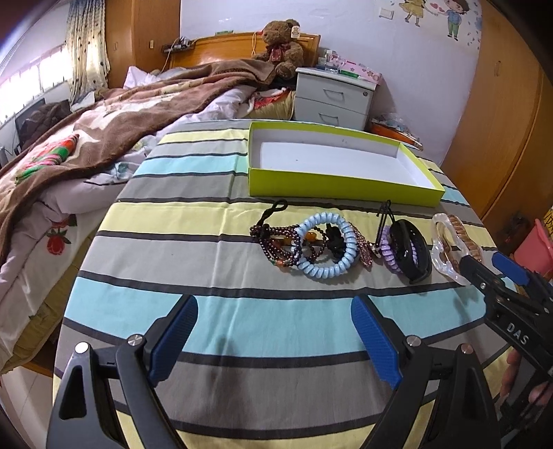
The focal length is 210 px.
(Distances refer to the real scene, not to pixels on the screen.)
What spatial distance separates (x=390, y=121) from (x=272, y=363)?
4.741 ft

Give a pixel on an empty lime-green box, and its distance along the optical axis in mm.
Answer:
(342,188), 221 mm

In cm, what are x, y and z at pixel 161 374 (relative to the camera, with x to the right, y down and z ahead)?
(-4.3, 5.3, 6.1)

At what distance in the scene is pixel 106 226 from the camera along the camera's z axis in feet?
0.593

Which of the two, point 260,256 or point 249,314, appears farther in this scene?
point 260,256

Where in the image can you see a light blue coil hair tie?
[327, 245]

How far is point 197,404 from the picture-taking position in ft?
0.316

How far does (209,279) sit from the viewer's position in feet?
0.517

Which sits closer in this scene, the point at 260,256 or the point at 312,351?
the point at 312,351

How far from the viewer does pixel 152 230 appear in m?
0.184

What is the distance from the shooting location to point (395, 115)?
41.17 inches

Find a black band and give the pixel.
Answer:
(411, 250)

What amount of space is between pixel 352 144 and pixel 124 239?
0.362 m

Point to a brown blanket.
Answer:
[104, 117]

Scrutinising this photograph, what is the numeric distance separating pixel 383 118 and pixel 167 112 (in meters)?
1.235

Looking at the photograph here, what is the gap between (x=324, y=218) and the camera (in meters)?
0.167

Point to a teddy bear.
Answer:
[280, 48]

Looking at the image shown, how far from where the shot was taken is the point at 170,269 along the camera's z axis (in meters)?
0.160

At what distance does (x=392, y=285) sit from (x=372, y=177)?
0.172m

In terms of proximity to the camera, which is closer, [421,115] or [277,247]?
[277,247]

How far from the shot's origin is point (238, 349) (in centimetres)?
12.5

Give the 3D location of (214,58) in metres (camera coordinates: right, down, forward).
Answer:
(-0.491, -1.490, 1.251)
